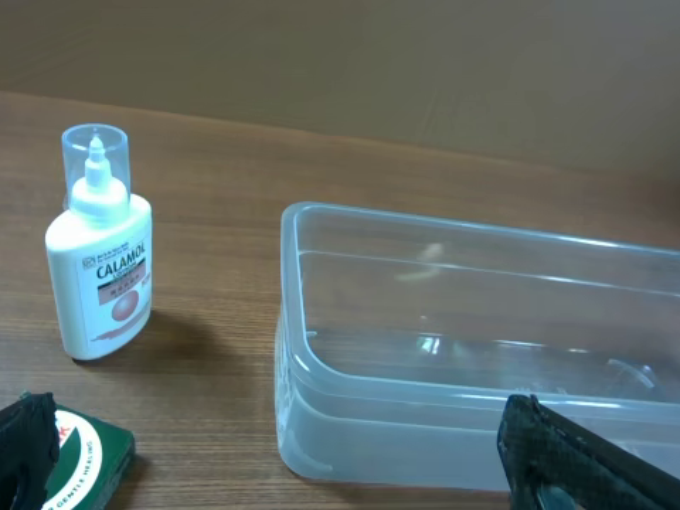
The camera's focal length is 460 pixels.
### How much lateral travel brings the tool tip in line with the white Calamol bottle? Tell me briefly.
9.2 cm to the left, roughly.

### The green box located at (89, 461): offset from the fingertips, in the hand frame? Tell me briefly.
8.7 cm to the left, 10.4 cm down and 7.5 cm forward.

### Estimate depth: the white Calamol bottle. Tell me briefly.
Close to 23.6 cm.

